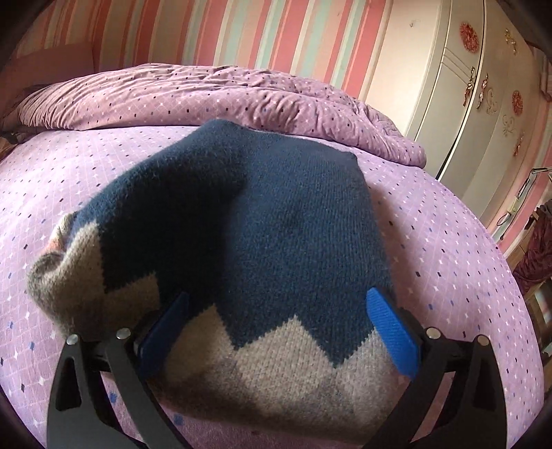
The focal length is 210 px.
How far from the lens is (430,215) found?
357mm

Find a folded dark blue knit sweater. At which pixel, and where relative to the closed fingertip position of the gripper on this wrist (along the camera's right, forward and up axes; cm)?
(276, 214), offset (-0.1, 1.2, 4.5)

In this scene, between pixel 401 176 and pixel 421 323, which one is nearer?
pixel 421 323

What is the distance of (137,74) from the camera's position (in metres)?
0.46

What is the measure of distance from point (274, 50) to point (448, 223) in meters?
1.41

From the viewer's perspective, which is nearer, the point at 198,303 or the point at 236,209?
the point at 198,303

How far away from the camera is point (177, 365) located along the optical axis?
0.242 feet

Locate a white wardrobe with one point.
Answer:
(466, 86)

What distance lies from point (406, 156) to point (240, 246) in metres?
0.75

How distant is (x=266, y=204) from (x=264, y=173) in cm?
4.1

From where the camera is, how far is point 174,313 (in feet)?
0.27

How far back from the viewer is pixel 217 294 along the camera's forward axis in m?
0.10

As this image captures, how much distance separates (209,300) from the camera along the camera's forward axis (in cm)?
10.0

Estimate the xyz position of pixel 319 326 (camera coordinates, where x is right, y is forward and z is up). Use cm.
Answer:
(2.1, 9.2, -4.7)

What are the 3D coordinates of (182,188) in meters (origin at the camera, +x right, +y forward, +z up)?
(-0.058, 0.122, 0.024)

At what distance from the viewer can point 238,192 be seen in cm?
15.6

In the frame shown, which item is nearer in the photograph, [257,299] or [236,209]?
[257,299]

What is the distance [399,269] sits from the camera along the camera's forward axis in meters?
0.23

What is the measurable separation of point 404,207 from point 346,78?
1.32 m
